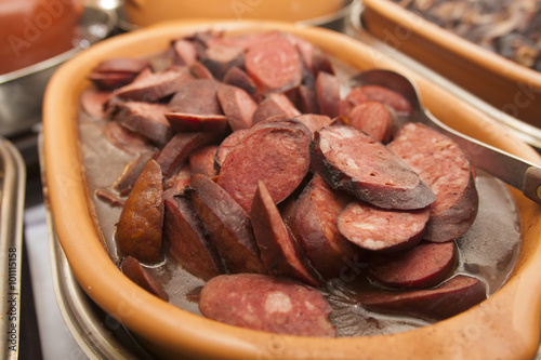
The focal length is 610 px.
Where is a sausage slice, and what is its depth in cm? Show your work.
Location: (266, 305)
Edge pixels: (201, 293), (328, 317)
Span in pixels = √((328 - 201)² + (317 - 293)²) = 129 px
Real span ≈ 5.2 cm
Distance from the camera = focal length · real span / span in pixels = 610 · 5.2 / 129 = 24.6 cm
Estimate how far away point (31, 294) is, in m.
0.33
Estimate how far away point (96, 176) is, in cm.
33.5
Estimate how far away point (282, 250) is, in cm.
24.8
